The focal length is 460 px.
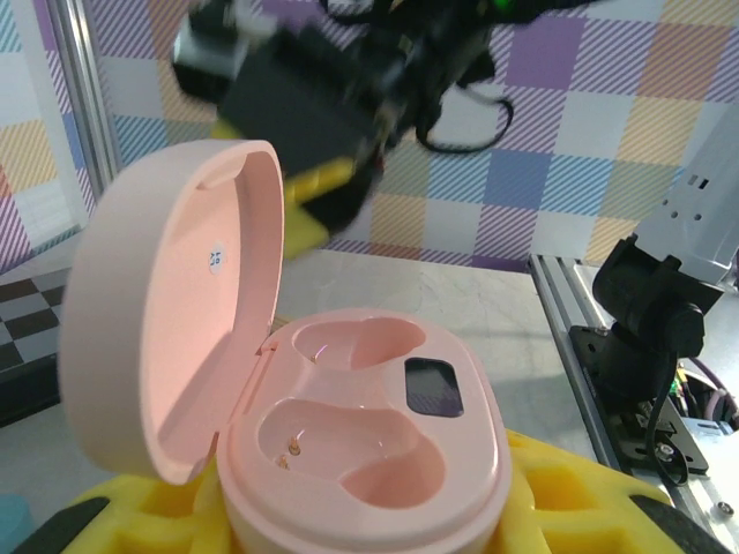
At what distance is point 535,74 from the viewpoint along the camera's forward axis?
62.2cm

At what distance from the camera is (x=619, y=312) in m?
0.399

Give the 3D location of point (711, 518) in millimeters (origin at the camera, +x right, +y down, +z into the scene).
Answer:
(261, 180, 337)

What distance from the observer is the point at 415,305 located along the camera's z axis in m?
0.582

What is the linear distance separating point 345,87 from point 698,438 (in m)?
0.446

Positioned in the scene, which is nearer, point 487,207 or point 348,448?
point 348,448

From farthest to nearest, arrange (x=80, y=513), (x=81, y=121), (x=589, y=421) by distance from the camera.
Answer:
(x=81, y=121)
(x=589, y=421)
(x=80, y=513)

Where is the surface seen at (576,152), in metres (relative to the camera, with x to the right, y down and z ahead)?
(0.313, -0.184, 0.660)

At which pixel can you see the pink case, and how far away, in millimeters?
[346,450], 65 millimeters

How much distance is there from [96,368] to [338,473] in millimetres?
34

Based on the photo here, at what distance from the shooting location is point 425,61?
23.1cm

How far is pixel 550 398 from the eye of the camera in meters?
0.442

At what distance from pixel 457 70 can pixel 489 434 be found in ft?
0.762

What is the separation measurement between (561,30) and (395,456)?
2.251ft

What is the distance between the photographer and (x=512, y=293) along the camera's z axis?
0.621 meters

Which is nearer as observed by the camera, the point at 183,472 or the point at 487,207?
the point at 183,472

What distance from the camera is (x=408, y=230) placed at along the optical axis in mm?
756

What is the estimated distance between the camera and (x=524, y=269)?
75.3 cm
